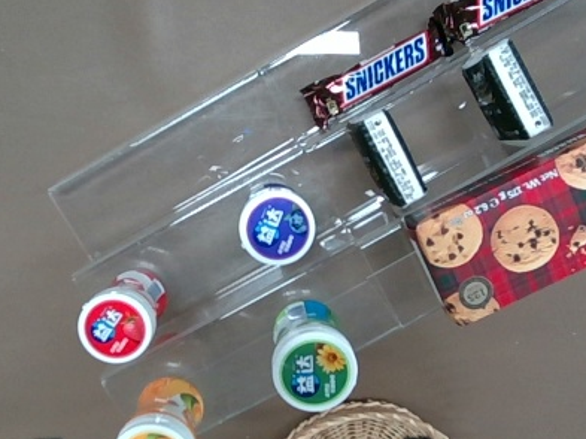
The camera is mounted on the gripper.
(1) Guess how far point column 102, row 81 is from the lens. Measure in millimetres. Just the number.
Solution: 561
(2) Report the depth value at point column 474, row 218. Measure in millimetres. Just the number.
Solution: 401
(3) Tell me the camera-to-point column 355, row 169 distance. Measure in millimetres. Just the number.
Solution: 583
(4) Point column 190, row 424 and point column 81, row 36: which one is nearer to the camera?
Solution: point column 190, row 424
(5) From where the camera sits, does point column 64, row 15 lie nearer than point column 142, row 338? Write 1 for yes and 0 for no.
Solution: 0
